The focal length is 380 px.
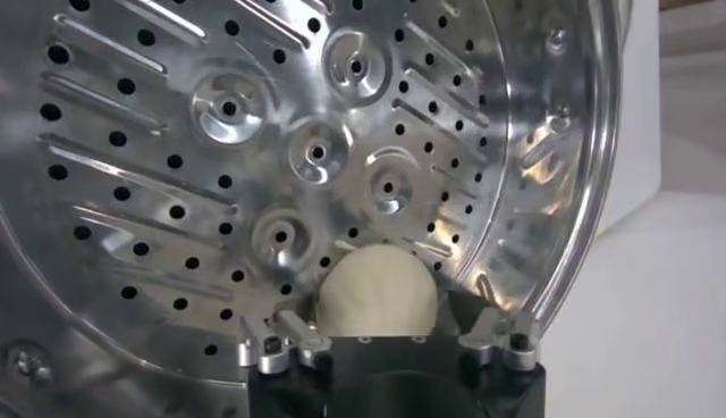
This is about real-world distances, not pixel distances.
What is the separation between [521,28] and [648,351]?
15.64 inches

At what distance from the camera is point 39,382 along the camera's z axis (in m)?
0.183

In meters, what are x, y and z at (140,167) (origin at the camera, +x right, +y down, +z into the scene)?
(-0.106, -0.023, 0.175)

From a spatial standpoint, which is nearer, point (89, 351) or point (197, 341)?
point (89, 351)

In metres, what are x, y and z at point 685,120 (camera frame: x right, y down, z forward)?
(0.704, -0.209, 0.814)

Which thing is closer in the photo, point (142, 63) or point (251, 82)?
point (142, 63)

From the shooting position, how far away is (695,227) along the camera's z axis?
1.798ft

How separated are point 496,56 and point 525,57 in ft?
0.062

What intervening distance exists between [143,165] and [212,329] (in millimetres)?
115

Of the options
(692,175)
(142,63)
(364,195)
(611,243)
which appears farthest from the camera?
(692,175)

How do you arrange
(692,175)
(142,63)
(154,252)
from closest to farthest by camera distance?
1. (142,63)
2. (154,252)
3. (692,175)

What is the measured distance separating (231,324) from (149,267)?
0.073 metres

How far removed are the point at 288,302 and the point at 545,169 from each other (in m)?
0.189

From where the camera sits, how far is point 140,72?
0.165 metres

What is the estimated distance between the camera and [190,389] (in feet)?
0.761

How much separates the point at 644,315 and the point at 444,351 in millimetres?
437

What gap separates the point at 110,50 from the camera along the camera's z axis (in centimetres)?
15.9

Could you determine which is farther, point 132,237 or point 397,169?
point 397,169

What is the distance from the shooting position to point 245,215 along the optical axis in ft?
0.663

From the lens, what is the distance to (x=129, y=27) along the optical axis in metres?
0.160

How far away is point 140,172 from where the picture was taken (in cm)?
17.5

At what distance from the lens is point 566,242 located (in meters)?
0.228

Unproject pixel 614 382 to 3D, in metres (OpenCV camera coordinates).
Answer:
(0.269, 0.179, 0.400)
